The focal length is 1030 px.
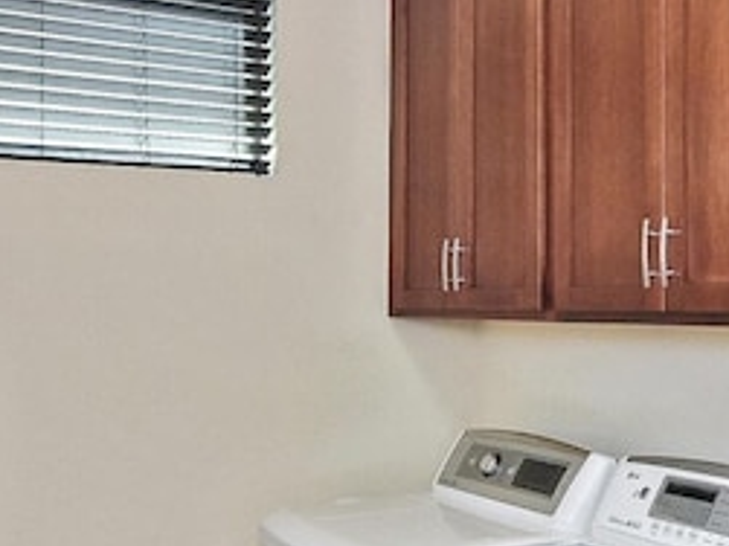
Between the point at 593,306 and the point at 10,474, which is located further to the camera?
the point at 10,474

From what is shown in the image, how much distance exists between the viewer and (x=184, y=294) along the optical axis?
261 cm

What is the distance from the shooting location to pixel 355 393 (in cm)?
280

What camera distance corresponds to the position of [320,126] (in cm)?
278

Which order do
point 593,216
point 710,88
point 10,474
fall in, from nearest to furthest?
point 710,88 < point 593,216 < point 10,474

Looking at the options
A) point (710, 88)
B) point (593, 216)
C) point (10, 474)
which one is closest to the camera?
point (710, 88)

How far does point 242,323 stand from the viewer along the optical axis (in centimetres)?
267

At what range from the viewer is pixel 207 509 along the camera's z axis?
262cm

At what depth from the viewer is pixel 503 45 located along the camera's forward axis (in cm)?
231

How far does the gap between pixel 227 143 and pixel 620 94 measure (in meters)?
1.13

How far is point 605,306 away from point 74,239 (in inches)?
49.8

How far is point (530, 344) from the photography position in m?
2.80

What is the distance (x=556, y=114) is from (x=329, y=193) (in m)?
0.83

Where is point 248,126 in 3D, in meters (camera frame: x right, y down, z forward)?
(-0.29, -0.37, 2.74)

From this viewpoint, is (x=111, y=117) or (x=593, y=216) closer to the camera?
(x=593, y=216)

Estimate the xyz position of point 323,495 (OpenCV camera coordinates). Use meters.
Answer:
(-0.10, 0.59, 2.75)

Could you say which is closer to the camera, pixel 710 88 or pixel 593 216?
pixel 710 88

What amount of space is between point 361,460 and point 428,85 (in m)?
1.01

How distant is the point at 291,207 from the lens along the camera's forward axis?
2733 millimetres

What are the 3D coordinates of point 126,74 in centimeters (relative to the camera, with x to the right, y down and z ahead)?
(-56, -47, 262)

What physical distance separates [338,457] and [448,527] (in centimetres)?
56

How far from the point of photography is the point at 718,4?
5.58 ft

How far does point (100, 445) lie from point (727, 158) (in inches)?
63.0
